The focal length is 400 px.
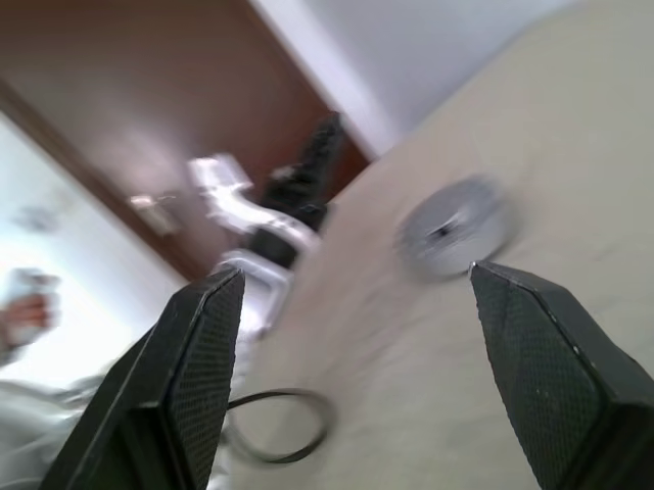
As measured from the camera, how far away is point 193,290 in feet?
0.274

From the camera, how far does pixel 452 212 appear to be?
0.340 meters

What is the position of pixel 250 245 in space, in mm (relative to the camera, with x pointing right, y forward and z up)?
(-56, 319, 0)

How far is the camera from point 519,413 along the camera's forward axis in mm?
80

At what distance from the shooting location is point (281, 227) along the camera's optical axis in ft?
1.048

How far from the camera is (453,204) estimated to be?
0.347m

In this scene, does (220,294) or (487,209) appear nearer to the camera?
(220,294)

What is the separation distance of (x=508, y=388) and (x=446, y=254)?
0.255 metres

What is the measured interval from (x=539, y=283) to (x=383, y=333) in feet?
0.926

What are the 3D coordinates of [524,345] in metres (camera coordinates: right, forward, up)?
(0.039, 0.078, -0.020)

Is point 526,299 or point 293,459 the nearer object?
point 526,299

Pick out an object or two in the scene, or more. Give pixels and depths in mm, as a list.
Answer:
- lid [451, 231]: 330 mm

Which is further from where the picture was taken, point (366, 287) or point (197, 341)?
point (366, 287)

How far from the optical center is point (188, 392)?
0.065m

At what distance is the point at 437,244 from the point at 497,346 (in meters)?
0.249

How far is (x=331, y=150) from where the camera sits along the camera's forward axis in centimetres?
35.3

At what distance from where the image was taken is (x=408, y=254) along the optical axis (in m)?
0.354
